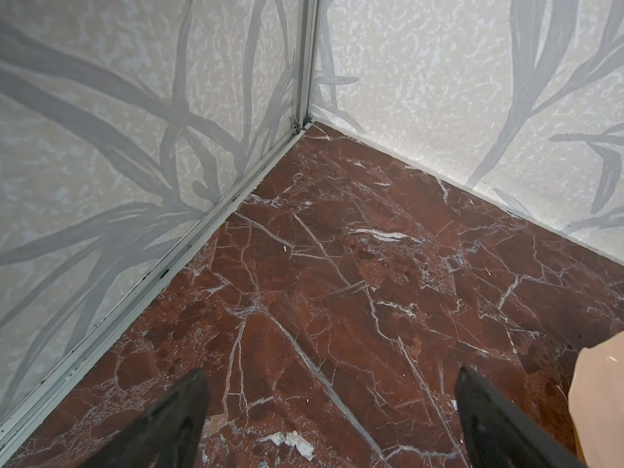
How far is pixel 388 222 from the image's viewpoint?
1.422 feet

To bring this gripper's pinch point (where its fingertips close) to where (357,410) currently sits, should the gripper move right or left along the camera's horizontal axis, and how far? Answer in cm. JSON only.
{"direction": "right", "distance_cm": 4.4}

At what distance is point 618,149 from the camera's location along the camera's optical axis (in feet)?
1.236

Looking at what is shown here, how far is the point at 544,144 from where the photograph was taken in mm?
419

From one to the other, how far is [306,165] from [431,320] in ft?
1.032

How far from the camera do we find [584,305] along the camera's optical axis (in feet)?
1.274

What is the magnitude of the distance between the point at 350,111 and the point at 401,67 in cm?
12.9

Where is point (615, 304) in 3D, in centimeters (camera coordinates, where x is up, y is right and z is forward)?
(-10.9, 50.1, 39.6)

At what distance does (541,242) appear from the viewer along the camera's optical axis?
44.9cm

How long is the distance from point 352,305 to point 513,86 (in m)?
0.407

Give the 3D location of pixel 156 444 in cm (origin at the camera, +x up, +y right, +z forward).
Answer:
(-5.2, -4.1, 7.3)

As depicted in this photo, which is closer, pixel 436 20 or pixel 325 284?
pixel 325 284

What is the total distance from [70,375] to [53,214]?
180 millimetres

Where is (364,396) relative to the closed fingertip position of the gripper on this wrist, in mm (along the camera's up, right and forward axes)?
(-122, 54, 200)

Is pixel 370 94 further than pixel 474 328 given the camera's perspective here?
Yes

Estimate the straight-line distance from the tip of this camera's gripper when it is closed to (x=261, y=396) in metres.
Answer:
0.230

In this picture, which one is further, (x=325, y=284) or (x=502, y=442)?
(x=325, y=284)

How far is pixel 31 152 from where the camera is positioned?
0.224 meters

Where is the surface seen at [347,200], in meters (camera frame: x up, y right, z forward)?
(0.054, 0.063, 0.450)

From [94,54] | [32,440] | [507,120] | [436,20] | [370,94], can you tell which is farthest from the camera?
[370,94]

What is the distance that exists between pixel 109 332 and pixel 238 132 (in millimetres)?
319

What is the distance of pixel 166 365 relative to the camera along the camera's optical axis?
11.55 inches

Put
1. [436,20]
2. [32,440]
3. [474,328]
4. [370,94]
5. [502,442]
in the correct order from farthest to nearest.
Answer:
1. [370,94]
2. [436,20]
3. [474,328]
4. [32,440]
5. [502,442]

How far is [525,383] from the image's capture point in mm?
317

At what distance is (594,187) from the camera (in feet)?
1.389

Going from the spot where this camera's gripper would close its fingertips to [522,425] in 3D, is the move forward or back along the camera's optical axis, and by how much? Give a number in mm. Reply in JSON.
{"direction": "back", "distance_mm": 32}

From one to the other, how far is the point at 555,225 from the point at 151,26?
2.312 feet
